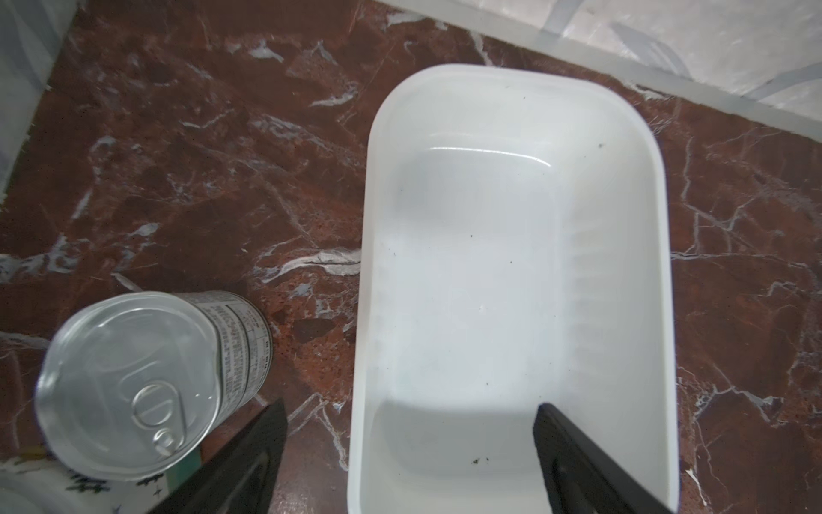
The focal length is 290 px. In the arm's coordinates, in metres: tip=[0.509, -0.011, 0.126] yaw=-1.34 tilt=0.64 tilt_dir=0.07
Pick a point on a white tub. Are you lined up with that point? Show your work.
White tub: pixel (515, 279)
Spot straight below the gripper: (391, 360)
Gap right in the image ≈ 0.093 m
Gap up in the image ≈ 0.053 m
Image right, in the arm's axes = (cos(yaw), sin(yaw)) = (cos(-1.34), sin(-1.34)) = (0.229, -0.973)
Image up, in the arm's axes = (-sin(yaw), cos(yaw)) = (0.973, 0.229)
Move = gap right · image right + gap up · image up = 0.093 · (0.229, -0.973) + 0.053 · (0.973, 0.229) = (0.073, -0.078) m
New position = tip + move = (0.509, -0.011) + (0.073, -0.078) = (0.582, -0.089) m
Length of the move = √(0.073² + (-0.078)²) = 0.107 m
Lined up (within 0.02 m)? 0.107 ≥ 0.02, so no
